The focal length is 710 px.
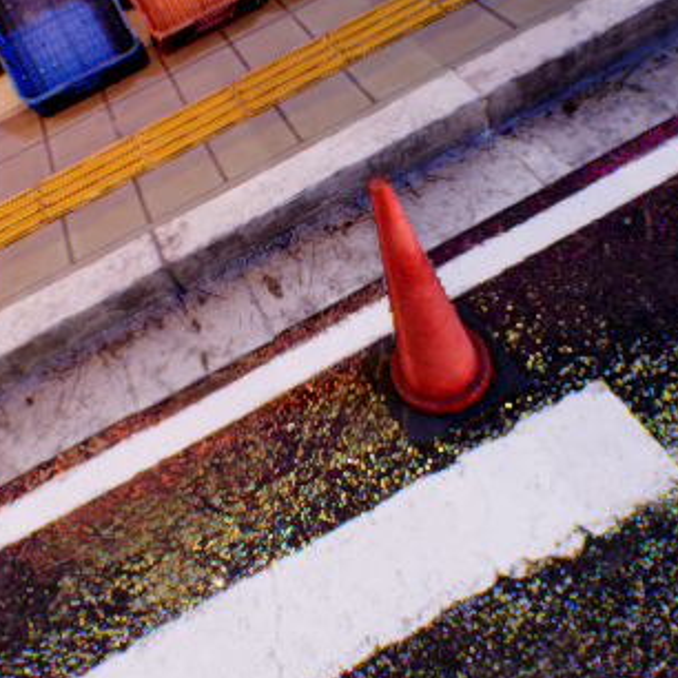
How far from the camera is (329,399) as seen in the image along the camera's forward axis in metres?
2.37

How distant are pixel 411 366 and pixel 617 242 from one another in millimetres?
855

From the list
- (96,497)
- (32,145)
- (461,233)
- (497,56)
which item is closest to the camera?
(96,497)

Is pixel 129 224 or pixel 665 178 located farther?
pixel 129 224

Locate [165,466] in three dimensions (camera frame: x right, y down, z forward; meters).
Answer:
(-0.58, 0.39, 2.40)

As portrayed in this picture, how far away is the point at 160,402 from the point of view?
2543 millimetres

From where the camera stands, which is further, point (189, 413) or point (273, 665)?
point (189, 413)

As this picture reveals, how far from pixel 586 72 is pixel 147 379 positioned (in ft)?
6.90

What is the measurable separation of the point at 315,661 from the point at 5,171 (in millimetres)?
2628

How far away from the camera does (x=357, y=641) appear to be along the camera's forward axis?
1.96 metres

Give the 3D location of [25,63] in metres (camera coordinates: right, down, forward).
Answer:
(-1.64, -1.45, 3.44)

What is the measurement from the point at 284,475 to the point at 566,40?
196 centimetres

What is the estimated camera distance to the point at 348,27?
3.17 m

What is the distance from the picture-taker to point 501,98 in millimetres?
2703

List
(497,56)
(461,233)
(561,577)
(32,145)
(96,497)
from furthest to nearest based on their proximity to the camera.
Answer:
(32,145) → (497,56) → (461,233) → (96,497) → (561,577)

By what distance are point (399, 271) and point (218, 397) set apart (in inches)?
37.8

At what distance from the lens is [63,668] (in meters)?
2.14

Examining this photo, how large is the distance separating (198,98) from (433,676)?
2508mm

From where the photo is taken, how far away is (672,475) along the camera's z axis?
197 cm

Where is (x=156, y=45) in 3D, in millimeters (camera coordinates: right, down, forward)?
(-952, -1531, 3430)

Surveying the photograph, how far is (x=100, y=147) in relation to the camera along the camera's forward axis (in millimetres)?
3192

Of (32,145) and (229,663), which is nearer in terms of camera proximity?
(229,663)

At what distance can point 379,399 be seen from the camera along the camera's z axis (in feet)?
7.60
